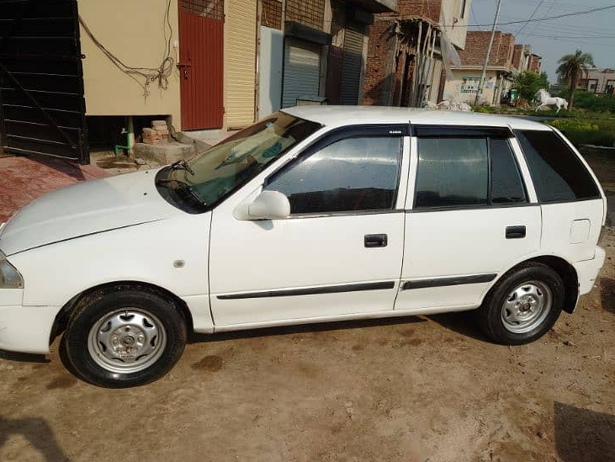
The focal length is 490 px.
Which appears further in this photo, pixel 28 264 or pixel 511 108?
pixel 511 108

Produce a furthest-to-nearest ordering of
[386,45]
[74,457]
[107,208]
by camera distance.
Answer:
[386,45] → [107,208] → [74,457]

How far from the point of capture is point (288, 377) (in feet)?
10.7

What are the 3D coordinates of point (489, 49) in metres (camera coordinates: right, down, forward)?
(14.50, -14.51, 39.93)

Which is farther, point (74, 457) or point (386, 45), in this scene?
point (386, 45)

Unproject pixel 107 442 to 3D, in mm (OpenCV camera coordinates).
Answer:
(-1056, 1113, 2577)

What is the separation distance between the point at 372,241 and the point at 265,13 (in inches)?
389

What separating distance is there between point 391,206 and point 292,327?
1.32 metres

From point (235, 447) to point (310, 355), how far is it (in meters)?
1.04

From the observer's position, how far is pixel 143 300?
2.85 metres

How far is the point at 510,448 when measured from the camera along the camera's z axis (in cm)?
279

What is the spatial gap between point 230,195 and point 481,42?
52347mm

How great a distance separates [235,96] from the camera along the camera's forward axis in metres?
11.0

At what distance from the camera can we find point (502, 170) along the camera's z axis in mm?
3590

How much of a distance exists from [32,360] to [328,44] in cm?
1338

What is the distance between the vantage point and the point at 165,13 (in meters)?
8.44

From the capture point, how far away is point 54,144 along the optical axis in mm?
7075

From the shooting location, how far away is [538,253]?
12.0ft

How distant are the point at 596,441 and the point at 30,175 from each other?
22.2 feet

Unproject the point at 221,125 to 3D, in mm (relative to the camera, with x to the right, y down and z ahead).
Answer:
(-1838, -2250, 10580)

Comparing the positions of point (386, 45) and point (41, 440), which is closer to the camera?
point (41, 440)

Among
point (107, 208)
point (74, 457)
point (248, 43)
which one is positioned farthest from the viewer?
point (248, 43)

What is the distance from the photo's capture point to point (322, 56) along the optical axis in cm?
1469
